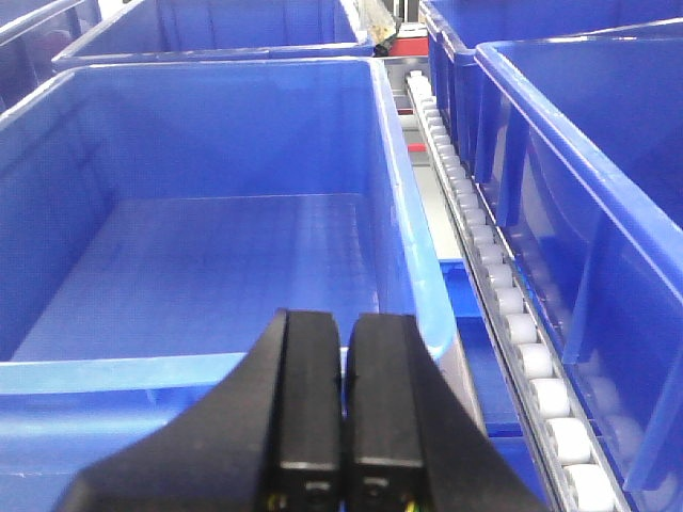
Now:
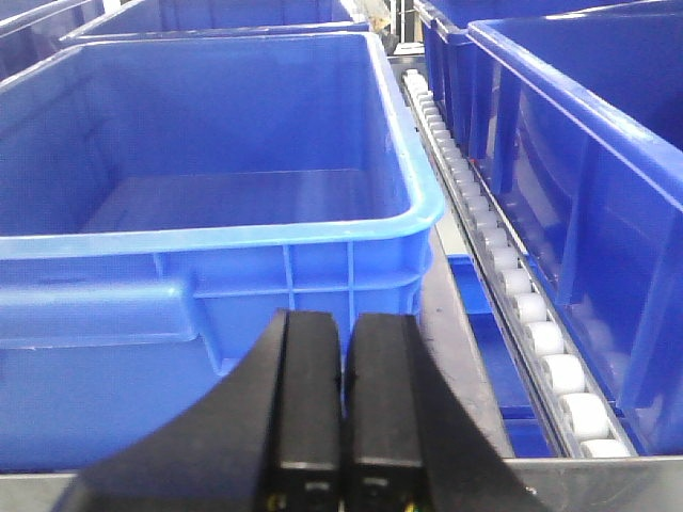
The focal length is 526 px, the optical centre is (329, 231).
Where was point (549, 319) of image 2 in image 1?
[554, 375]
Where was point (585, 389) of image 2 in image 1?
[591, 460]
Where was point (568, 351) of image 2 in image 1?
[574, 414]
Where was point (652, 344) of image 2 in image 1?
[662, 433]
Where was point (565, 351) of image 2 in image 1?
[570, 413]
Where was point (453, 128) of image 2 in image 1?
[457, 143]
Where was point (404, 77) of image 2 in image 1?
[408, 78]
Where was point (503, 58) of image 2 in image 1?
[512, 96]
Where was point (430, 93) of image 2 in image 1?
[434, 100]
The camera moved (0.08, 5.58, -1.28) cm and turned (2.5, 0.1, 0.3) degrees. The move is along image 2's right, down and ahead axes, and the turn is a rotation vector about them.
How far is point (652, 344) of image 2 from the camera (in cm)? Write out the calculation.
Match in image 1: (662, 433)
Lens distortion: small
With the camera's turn undone = (662, 433) rotated by (-2.5, -0.1, -0.3) degrees = (668, 458)
Parallax in y = 458 - 344 = 114 px
Pixels from centre = 458 - 231 = 227 px
Depth = (focal length * move down - pixels from centre * move ahead) / parallax = (526 * 5.58 - 227 * (-1.28)) / 114 = (2935.08 - (-290.56)) / 114 = 3225.64 / 114 = 28.3 cm
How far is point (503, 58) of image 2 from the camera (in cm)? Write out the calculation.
Match in image 1: (512, 96)
Lens distortion: small
With the camera's turn undone = (512, 96) rotated by (-2.5, -0.1, -0.3) degrees = (508, 119)
Parallax in y = 119 - 58 = 61 px
Pixels from centre = 119 - 231 = -112 px
Depth = (focal length * move down - pixels from centre * move ahead) / parallax = (526 * 5.58 - (-112) * (-1.28)) / 61 = (2935.08 - 143.36) / 61 = 2791.72 / 61 = 45.8 cm
